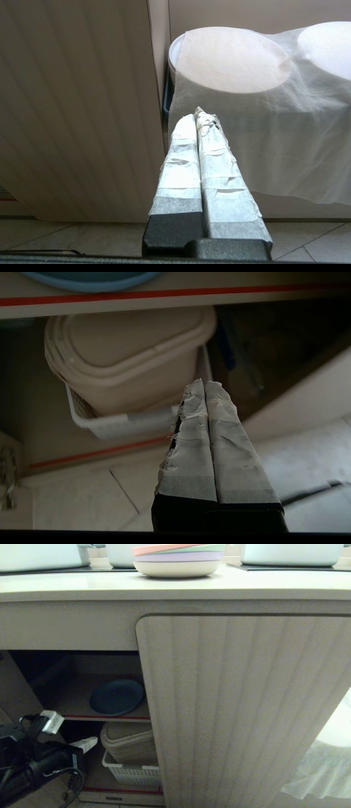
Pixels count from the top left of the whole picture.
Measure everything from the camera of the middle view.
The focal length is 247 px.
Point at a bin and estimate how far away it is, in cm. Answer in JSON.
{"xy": [123, 359], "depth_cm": 33.2}
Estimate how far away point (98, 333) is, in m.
0.34
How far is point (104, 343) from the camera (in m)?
0.33
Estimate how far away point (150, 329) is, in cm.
35.0
